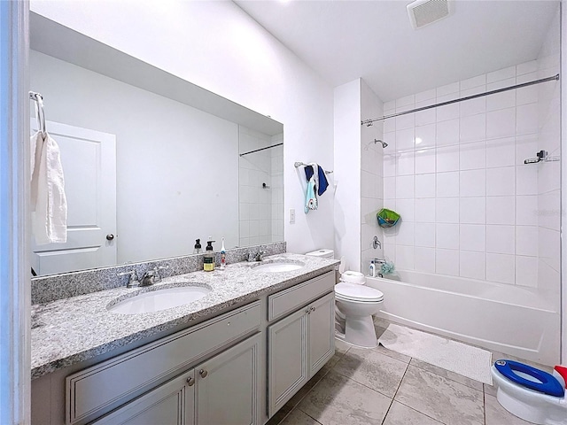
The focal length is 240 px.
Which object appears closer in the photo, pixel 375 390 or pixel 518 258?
pixel 375 390

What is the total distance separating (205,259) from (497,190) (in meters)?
2.98

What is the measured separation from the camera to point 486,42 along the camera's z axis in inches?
80.8

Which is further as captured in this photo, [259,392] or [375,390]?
[375,390]

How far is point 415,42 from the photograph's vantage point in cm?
207

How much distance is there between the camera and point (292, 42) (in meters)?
2.09

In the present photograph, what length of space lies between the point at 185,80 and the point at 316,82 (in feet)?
5.22

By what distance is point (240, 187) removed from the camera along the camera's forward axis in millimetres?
1777

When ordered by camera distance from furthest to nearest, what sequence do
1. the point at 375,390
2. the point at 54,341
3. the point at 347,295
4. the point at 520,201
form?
the point at 520,201
the point at 347,295
the point at 375,390
the point at 54,341

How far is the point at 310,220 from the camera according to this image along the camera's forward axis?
239 cm

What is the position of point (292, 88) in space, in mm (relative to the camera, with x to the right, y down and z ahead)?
(86, -1156, 2199)

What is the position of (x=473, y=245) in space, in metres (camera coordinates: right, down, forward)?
(2.11, 0.37, 2.62)

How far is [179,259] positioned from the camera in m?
1.35

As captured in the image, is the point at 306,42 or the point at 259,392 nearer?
the point at 259,392

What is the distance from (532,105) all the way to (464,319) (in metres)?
2.17

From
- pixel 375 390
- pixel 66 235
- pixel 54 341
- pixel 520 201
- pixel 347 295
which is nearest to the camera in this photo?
pixel 54 341

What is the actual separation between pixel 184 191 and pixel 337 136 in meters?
1.99

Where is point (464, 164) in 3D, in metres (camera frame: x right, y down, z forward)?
(2.05, -0.55, 2.69)

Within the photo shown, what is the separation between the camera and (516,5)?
1.69 meters

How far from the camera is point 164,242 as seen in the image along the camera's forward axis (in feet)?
4.36

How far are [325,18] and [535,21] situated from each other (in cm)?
163

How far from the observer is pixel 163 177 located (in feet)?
4.42

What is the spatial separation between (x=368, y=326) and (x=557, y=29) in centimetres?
267
